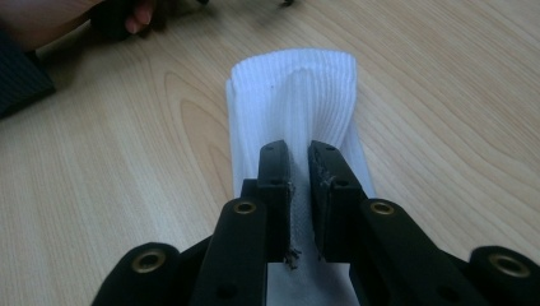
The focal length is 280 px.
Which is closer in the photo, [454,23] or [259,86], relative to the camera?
[259,86]

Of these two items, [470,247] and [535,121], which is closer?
[470,247]

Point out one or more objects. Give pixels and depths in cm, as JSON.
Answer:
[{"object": "white ribbed sock", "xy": [299, 89], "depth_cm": 12.2}]

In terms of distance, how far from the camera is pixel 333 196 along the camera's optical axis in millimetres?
76

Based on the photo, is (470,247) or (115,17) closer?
(470,247)

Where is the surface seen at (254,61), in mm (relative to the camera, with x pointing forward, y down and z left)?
(151, -50, 8)

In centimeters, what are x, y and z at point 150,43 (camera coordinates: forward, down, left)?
(20.0, -7.9, 8.6)

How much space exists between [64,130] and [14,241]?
67mm

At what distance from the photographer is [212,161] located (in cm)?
15.6

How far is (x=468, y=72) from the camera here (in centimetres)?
17.1

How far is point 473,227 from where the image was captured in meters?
0.132

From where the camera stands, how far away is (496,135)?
15.1 centimetres

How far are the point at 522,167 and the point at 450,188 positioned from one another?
0.132 ft

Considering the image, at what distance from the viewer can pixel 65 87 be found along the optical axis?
187mm

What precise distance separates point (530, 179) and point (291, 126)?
0.423ft

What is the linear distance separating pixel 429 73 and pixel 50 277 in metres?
0.238

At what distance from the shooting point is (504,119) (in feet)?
0.509

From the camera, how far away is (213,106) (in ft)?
0.565
